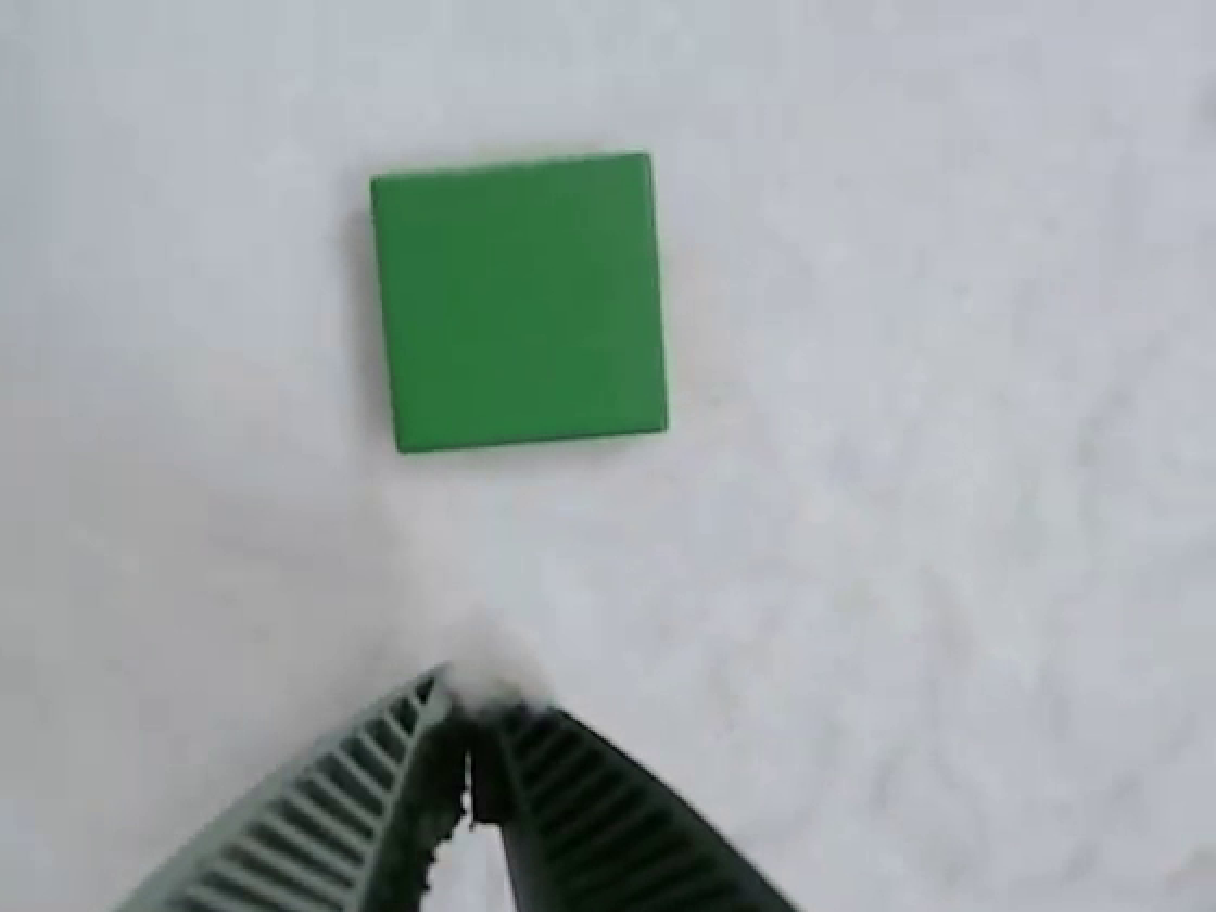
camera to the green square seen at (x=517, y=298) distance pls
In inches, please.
~5 in.
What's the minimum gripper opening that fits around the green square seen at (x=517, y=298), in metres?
~0.03 m.
